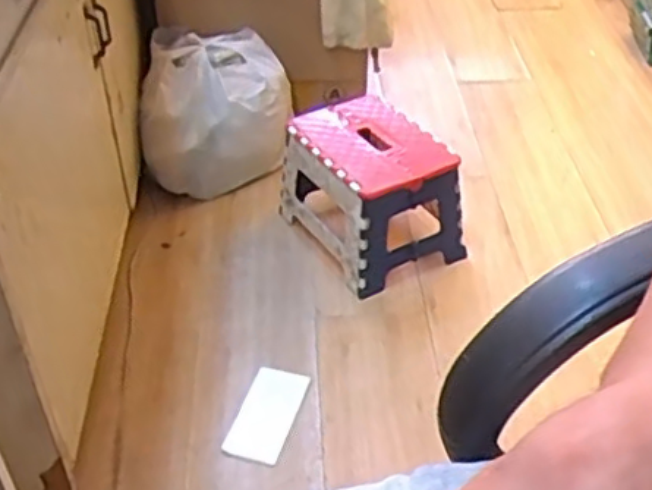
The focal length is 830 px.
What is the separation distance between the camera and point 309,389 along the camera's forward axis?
1253 millimetres

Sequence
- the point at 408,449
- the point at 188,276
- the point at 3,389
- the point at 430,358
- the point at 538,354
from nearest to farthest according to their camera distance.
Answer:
the point at 538,354 < the point at 3,389 < the point at 408,449 < the point at 430,358 < the point at 188,276

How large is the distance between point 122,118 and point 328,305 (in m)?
0.51

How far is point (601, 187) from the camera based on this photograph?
1.68m

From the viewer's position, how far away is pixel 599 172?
5.668 ft

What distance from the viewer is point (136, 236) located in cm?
149.5

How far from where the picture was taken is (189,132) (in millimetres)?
1561

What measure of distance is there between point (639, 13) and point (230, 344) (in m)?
1.37

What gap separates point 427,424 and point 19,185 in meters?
0.64

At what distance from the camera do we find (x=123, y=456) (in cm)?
119.3

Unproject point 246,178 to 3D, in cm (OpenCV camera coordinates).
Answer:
(-16.1, -13.6, 169.9)

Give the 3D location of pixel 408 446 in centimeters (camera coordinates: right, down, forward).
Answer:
(11.7, 28.6, 118.0)

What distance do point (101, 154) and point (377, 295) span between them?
1.725 feet

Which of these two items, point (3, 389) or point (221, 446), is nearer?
point (3, 389)

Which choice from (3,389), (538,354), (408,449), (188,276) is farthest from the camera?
(188,276)

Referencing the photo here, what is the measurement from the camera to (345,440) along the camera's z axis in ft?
3.91

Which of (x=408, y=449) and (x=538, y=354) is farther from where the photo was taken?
(x=408, y=449)

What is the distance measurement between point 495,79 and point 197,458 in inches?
48.76

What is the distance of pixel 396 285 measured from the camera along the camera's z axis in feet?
4.72

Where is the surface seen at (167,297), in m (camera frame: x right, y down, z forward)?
(-0.272, 0.090, 1.440)

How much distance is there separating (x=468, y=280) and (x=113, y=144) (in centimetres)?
66.9

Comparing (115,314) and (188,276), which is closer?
(115,314)

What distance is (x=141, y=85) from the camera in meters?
1.66
